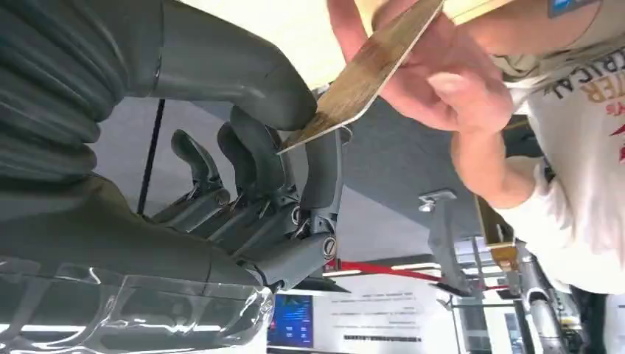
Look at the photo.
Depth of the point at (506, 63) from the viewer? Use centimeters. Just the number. 68.9
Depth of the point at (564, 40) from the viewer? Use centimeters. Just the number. 52.1
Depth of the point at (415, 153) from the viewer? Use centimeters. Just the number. 247.3
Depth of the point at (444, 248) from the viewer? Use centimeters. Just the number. 311.0
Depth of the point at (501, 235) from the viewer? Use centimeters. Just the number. 206.3
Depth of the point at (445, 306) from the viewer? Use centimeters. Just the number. 513.9
